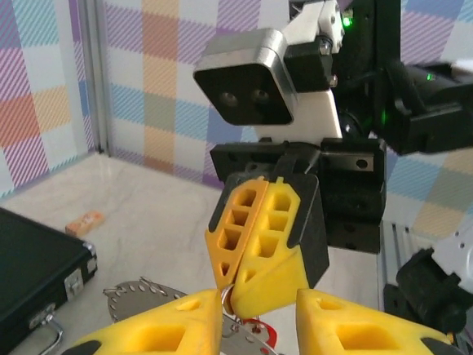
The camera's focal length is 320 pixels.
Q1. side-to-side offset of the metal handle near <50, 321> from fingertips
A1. Left 260 millimeters.

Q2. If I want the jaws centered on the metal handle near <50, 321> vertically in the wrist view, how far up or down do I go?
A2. Down 257 millimeters.

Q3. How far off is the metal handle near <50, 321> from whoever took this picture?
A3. Approximately 400 millimeters.

